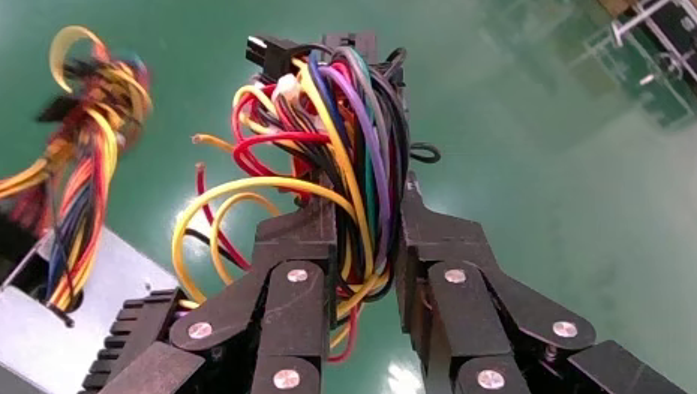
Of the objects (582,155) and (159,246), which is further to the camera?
(582,155)

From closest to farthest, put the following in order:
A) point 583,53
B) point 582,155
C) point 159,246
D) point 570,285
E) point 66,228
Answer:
point 66,228
point 159,246
point 570,285
point 582,155
point 583,53

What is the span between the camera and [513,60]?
4316 mm

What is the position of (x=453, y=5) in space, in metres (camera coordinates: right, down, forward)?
(0.641, -1.180, 4.029)

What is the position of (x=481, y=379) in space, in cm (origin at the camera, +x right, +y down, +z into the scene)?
(1.8, 2.5, 9.2)

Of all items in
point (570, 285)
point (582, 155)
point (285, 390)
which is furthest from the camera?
point (582, 155)

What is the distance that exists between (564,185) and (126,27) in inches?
108.64

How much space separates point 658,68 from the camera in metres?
7.189

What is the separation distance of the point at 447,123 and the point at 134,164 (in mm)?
1804

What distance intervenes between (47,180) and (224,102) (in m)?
1.760

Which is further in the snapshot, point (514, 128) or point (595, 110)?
point (595, 110)

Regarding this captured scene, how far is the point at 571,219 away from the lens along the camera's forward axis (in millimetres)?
3639

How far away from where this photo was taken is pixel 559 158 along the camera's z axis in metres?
3.991

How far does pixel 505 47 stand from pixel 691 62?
373.1 cm

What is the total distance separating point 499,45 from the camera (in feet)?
13.973

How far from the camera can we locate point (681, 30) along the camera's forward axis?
6887 mm

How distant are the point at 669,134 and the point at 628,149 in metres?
1.247

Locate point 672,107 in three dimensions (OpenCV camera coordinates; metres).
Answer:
(3.259, -0.909, 6.702)

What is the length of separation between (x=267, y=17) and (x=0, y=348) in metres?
2.317

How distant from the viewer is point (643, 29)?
704.6cm

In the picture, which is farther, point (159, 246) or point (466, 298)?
point (159, 246)

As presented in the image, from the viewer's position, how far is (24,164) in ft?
4.647

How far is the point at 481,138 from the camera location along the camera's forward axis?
332.6 cm
